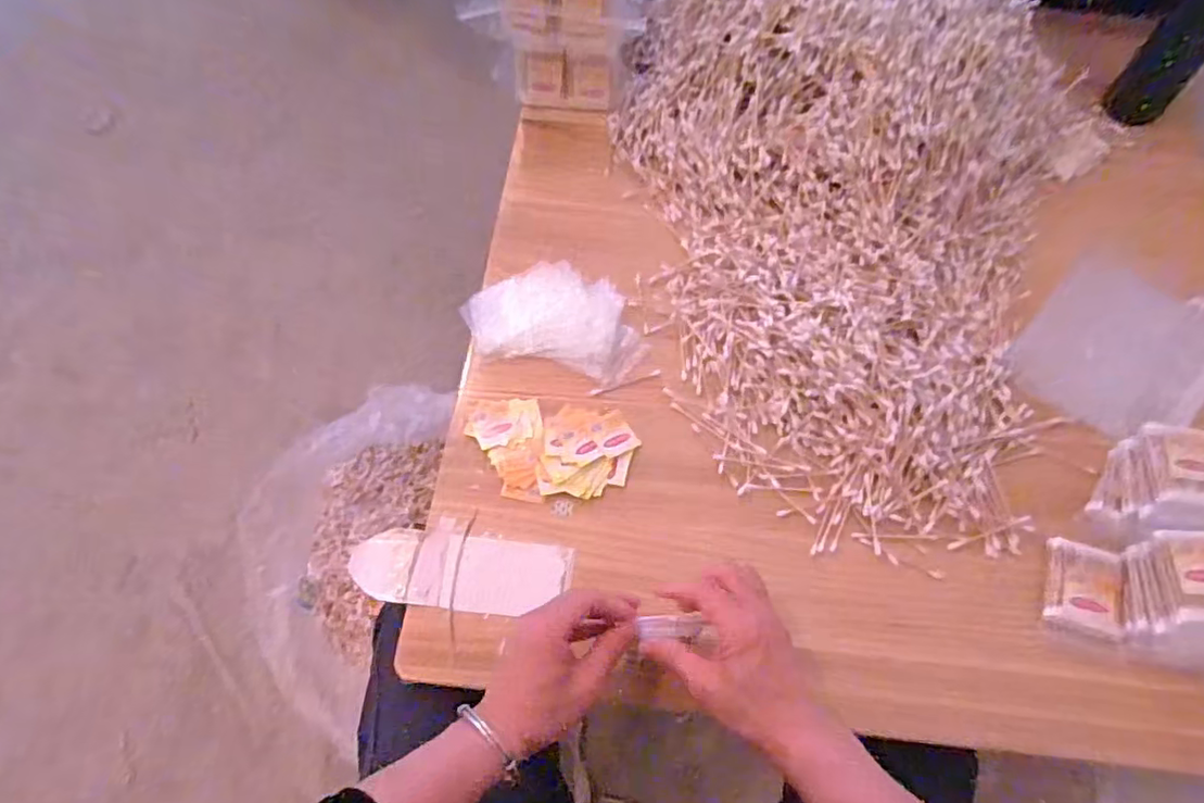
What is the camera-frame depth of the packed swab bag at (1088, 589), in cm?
53.3
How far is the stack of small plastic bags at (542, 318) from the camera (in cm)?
64.5
